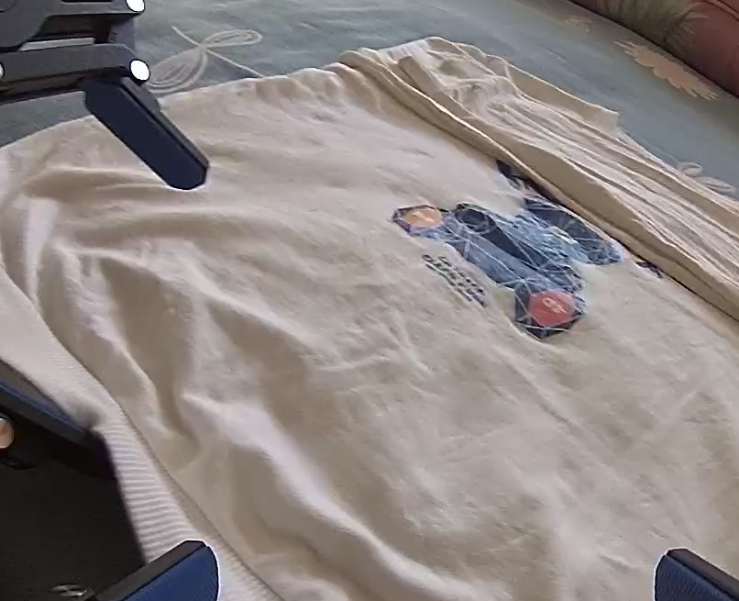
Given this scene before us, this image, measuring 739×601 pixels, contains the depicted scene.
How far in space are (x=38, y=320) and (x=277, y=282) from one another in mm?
97

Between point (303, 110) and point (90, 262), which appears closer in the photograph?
point (90, 262)

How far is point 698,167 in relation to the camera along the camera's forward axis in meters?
0.55

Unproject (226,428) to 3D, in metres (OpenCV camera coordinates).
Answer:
(-0.045, 0.039, 0.210)

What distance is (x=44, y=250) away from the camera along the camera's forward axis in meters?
0.26

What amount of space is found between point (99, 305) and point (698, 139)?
0.59 m

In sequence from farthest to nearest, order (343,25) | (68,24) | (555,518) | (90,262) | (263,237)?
(343,25)
(263,237)
(90,262)
(555,518)
(68,24)

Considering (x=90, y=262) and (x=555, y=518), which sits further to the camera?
(x=90, y=262)

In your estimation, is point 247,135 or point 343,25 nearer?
point 247,135

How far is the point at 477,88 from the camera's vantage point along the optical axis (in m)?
0.49

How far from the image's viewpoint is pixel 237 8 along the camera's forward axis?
539 mm

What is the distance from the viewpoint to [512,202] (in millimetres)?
388

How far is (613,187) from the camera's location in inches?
16.71

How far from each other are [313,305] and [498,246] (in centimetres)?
12.1

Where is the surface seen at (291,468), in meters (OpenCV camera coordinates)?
(-0.025, 0.051, 0.207)

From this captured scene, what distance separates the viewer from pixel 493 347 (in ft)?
0.91

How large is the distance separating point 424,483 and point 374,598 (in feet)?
0.15

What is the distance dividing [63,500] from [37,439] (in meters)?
0.04

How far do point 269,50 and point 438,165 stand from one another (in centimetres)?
17.6

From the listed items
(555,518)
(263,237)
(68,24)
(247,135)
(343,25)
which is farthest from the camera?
(343,25)

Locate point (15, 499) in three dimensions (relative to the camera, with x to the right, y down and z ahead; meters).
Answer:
(-0.109, 0.056, 0.181)

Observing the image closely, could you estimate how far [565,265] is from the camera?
343mm

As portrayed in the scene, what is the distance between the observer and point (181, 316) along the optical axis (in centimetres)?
24.2
